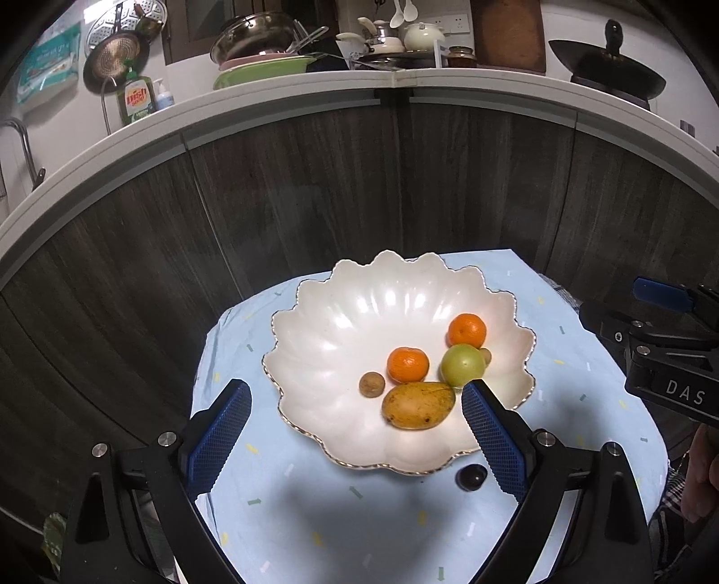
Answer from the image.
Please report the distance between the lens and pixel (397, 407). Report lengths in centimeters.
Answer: 24.2 cm
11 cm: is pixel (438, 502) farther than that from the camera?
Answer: yes
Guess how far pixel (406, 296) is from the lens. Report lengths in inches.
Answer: 14.7 in
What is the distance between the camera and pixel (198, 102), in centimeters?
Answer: 25.4 cm
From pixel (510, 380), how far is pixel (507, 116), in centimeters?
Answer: 42.4 cm
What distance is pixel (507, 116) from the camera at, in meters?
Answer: 0.339 m
